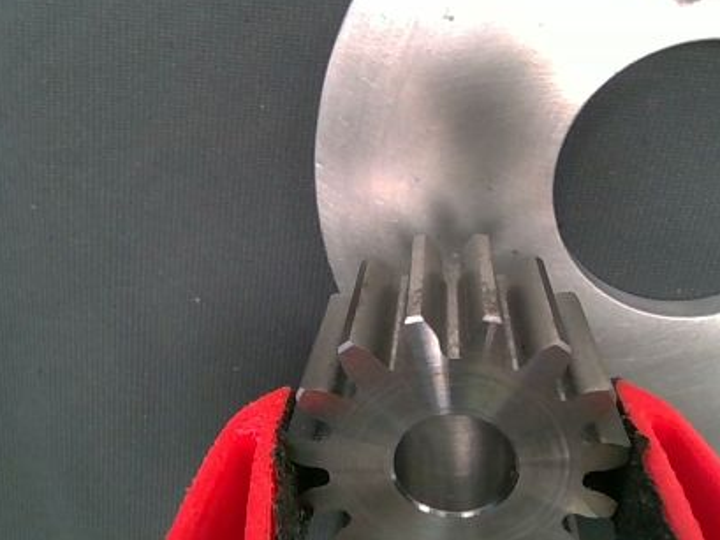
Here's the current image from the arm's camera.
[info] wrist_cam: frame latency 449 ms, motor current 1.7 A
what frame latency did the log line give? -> the log line gave a frame latency of 449 ms.
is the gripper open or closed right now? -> it's closed on the part it's holding, with a red finger on each side.
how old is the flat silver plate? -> i can't tell how old the plate is from a photo.
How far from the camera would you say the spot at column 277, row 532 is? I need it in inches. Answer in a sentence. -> The estimated depth of the spot at column 277, row 532 from the camera is 2.9 in.
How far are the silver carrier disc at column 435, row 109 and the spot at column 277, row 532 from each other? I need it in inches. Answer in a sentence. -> As the crow flies, the silver carrier disc at column 435, row 109 to the spot at column 277, row 532 is 2.8 in.
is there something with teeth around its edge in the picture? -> yes, there's a metal gear with teeth around its edge.
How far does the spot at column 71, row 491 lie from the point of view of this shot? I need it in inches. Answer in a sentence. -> The estimated depth of the spot at column 71, row 491 from the camera is 6.6 in.
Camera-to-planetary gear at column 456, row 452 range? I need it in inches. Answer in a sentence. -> The depth of the planetary gear at column 456, row 452 is 3.5 in.
